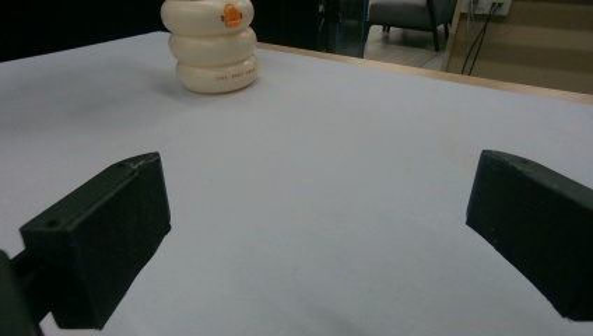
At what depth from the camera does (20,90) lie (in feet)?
1.295

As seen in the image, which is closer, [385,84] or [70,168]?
[70,168]

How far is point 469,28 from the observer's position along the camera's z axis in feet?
4.206

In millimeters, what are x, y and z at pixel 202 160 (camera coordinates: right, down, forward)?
(-77, -6, 250)

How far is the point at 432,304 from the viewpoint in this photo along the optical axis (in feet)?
0.470

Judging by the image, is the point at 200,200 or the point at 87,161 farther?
the point at 87,161

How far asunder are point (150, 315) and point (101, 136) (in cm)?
21.1

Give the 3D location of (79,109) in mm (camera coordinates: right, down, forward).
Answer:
(-244, -65, 339)

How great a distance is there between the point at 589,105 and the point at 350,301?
34.4 cm

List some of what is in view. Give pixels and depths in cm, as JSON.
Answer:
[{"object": "pot", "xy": [213, 56], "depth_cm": 33.7}]

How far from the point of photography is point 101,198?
0.205ft

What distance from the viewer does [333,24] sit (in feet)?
5.221

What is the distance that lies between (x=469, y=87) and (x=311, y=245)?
306 mm

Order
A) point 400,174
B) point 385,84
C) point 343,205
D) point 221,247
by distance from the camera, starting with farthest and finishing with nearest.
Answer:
point 385,84
point 400,174
point 343,205
point 221,247

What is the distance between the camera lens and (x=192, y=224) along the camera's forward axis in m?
0.192

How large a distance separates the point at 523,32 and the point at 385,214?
1.389 metres

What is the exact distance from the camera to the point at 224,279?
0.520 ft

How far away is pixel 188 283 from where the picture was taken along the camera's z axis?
15.7 cm
